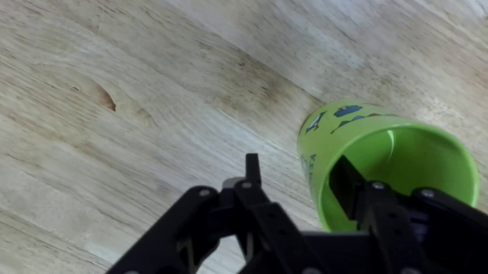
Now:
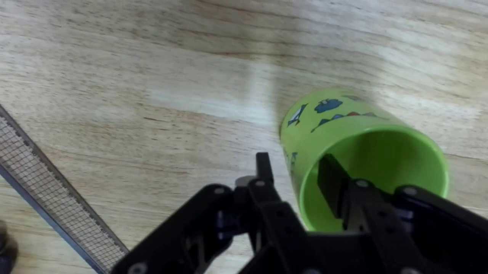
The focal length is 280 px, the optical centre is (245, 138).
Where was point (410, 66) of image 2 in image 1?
out of view
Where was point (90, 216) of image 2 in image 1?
out of view
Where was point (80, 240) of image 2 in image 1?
out of view
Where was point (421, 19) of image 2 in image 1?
out of view
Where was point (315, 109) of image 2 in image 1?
moved
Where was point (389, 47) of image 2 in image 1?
out of view
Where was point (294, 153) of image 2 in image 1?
moved
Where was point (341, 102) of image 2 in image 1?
moved
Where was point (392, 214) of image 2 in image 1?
on the gripper
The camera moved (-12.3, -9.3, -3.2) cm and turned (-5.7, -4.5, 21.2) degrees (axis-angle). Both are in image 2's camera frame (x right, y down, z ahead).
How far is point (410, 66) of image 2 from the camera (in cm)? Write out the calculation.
Same point in image 1: out of view, so can't triangulate
Depth ~ 22.6 cm
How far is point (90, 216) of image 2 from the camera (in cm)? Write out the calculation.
Same point in image 1: out of view, so can't triangulate
Depth ~ 28.3 cm
